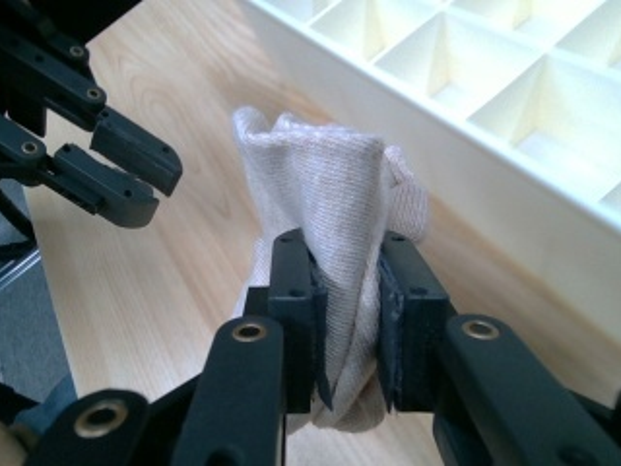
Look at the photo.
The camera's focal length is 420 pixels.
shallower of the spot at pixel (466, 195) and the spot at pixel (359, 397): spot at pixel (359, 397)
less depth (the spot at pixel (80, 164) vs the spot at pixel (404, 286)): spot at pixel (404, 286)
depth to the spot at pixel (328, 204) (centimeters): 8.6
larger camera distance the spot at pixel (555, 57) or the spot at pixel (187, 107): spot at pixel (187, 107)
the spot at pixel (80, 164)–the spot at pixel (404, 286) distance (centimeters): 13.6
